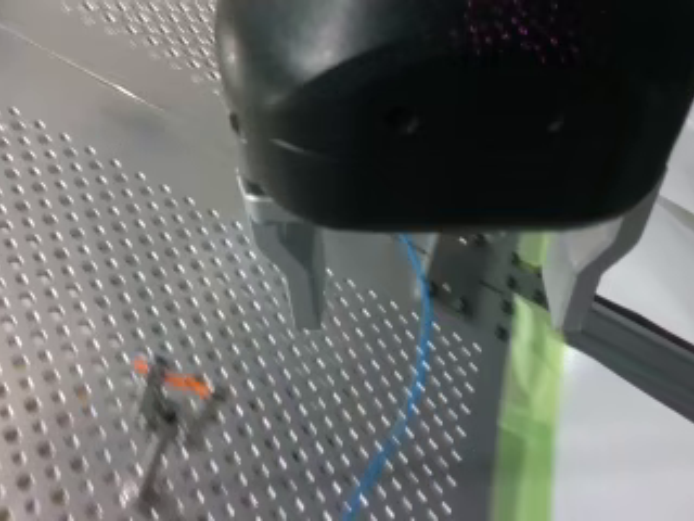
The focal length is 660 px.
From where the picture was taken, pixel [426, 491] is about forty-six centimetres away.
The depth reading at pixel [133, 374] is forty-four centimetres.
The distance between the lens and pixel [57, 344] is forty-three centimetres.
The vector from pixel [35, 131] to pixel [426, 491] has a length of thirty-nine centimetres.
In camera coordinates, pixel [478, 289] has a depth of fifty-eight centimetres.
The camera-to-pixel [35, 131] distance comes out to fifty-one centimetres.
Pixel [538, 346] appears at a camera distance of fifty-seven centimetres.
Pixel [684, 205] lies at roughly seventy-nine centimetres from the camera.
